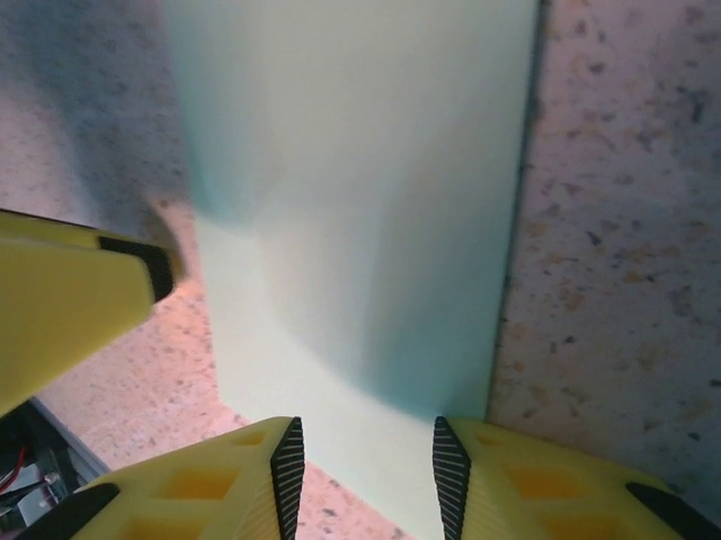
lens-to-point at (546, 116) distance	6.5 cm
lens-to-point at (687, 482) distance	6.9 cm
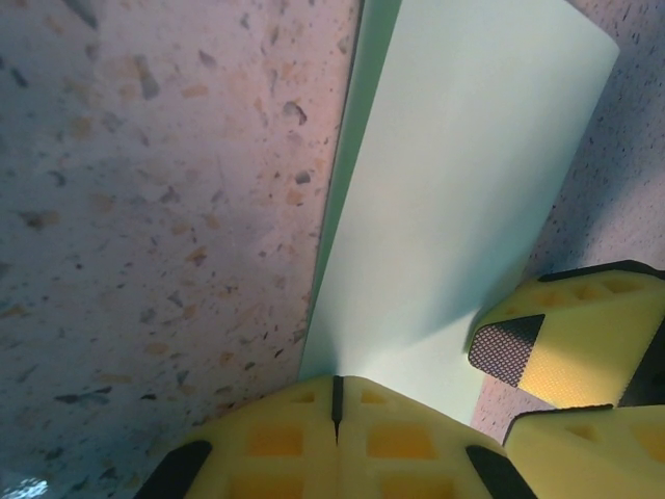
lens-to-point at (436, 222) distance	9.6 cm
lens-to-point at (397, 94) distance	7.3 cm
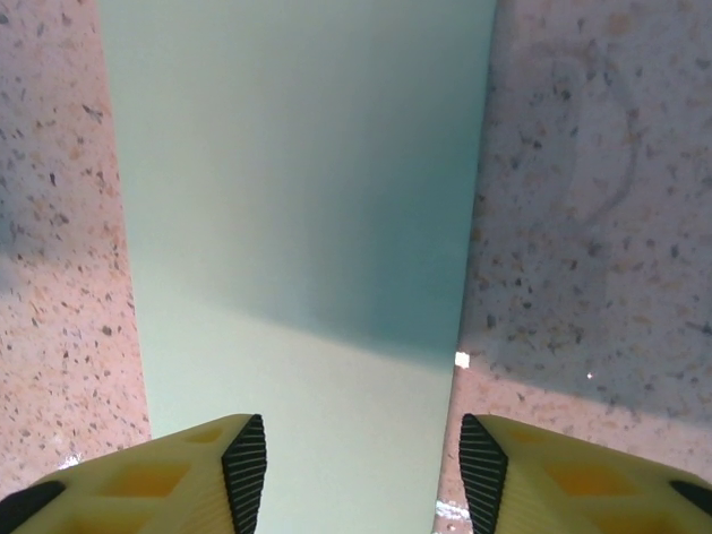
lens-to-point at (400, 458) distance	12.2 cm
lens-to-point at (297, 379) distance	12.4 cm
